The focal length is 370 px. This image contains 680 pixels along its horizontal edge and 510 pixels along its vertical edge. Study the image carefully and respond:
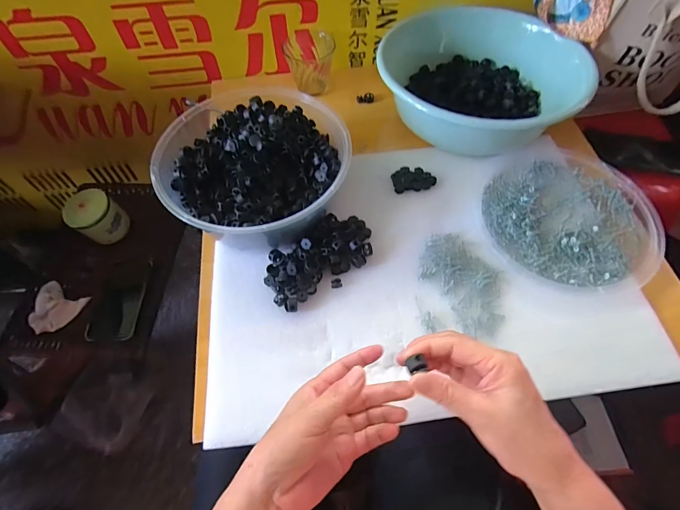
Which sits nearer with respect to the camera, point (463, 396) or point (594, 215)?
point (463, 396)

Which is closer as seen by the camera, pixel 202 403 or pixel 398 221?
pixel 202 403

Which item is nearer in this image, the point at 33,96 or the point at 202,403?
the point at 202,403

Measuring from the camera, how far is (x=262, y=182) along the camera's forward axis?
492mm

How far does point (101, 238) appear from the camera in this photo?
734mm

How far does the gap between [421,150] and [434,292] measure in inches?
9.57

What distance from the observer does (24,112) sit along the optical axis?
0.748m

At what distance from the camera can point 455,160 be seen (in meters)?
0.569

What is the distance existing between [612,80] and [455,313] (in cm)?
50.5

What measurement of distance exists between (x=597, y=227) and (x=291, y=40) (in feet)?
1.903

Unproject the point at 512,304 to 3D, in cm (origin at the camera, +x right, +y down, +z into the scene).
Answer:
(21.3, 6.2, 45.4)

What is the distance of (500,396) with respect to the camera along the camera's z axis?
275 millimetres

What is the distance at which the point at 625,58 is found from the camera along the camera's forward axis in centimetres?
58.0

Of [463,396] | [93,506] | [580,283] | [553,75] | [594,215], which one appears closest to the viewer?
[463,396]

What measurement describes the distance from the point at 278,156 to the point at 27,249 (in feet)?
4.054

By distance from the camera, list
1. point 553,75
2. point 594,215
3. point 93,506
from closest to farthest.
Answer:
point 594,215 < point 553,75 < point 93,506

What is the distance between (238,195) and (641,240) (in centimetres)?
53.9

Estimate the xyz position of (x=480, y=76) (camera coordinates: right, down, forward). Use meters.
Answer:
(0.239, -0.303, 0.623)

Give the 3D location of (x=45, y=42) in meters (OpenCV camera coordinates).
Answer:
(-0.502, -0.363, 0.625)

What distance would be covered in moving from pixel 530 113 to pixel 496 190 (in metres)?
0.184

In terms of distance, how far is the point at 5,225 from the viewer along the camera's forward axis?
1.185 meters

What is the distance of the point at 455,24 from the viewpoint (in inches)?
24.90

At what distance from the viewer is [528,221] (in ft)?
1.632
